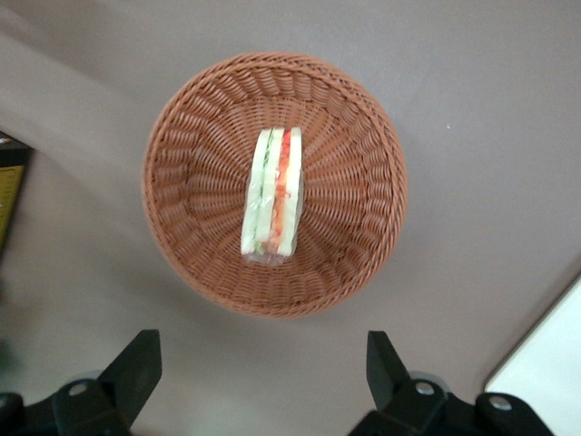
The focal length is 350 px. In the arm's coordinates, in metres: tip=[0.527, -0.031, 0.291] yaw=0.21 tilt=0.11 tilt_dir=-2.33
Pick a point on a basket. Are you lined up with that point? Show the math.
Basket: pixel (202, 140)
Going straight down, the gripper lands at: (296, 236)
Gap right in the image ≈ -0.120 m
Gap up in the image ≈ 0.089 m
Image right, in the arm's axes = (cos(yaw), sin(yaw)) = (cos(0.21), sin(0.21)) = (0.978, 0.208)
Image up, in the arm's axes = (-sin(yaw), cos(yaw)) = (-0.208, 0.978)
Move = gap right * image right + gap up * image up = -0.120 * (0.978, 0.208) + 0.089 * (-0.208, 0.978) = (-0.136, 0.062) m
Goal = tip + move = (0.527, -0.031) + (-0.136, 0.062) = (0.391, 0.031) m
Distance to move = sqrt((-0.136)^2 + 0.062^2) = 0.149 m
Lined up (within 0.02 m)? 0.149 >= 0.02, so no
